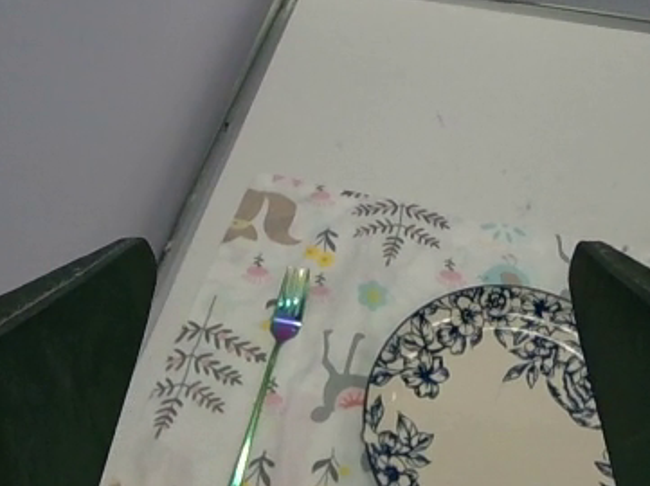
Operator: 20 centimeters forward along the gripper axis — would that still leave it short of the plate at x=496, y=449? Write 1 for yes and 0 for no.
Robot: 0
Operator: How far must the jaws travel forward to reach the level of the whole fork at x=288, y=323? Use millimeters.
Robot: Approx. 179 millimeters.
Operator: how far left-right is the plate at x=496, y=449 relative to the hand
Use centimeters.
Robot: Just about 8.1 centimeters to the right.
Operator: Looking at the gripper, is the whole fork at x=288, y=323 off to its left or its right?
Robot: Hmm, left.
